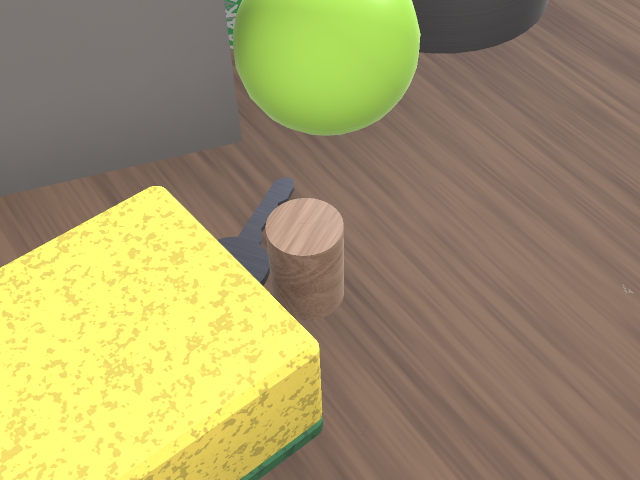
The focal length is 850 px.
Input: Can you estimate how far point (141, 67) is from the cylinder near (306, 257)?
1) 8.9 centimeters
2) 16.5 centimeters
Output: 1)
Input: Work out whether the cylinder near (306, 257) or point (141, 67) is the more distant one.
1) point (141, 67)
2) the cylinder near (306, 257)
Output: 1)
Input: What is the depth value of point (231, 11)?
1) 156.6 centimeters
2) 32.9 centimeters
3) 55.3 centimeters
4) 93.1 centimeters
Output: 2)
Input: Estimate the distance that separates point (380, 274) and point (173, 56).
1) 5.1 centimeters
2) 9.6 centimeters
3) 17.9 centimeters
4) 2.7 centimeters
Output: 2)
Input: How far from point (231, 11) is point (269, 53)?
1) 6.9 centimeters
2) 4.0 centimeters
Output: 1)
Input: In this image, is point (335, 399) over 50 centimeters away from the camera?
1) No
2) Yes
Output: 1)
